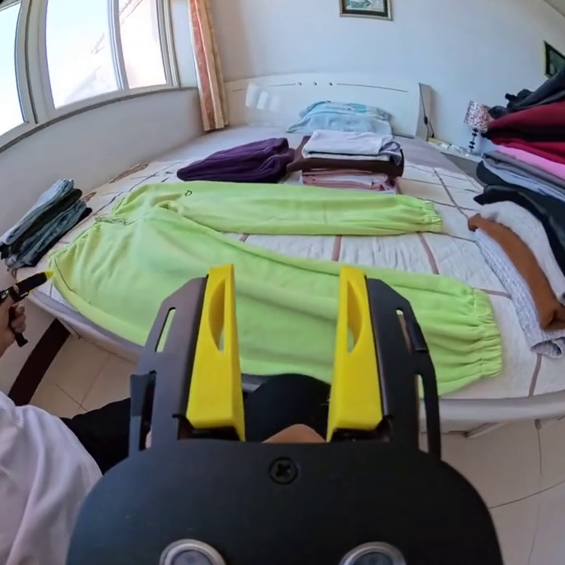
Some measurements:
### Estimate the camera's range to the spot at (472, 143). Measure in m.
1.55 m.

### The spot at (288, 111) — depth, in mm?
1943 mm.

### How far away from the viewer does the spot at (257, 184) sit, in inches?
27 in.

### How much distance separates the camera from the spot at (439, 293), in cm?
31 cm.

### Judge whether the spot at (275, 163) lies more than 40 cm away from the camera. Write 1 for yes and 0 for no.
1

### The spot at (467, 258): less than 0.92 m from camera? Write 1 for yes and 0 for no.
1

